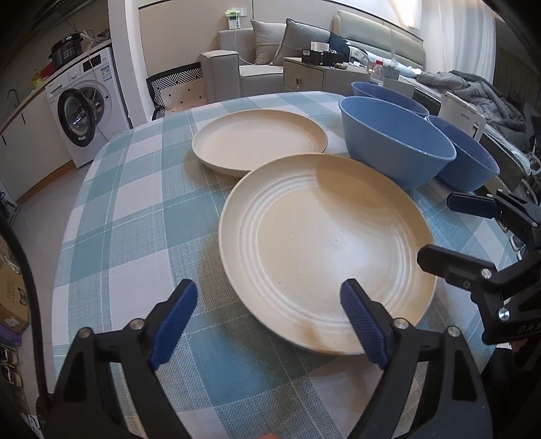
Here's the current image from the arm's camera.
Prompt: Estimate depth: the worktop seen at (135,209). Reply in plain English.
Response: The worktop seen at (135,209) appears at a camera distance of 9 inches.

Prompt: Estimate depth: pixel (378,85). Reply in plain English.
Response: Pixel (378,85) appears at a camera distance of 26 inches.

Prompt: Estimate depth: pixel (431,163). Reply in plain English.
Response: Pixel (431,163) appears at a camera distance of 6 inches.

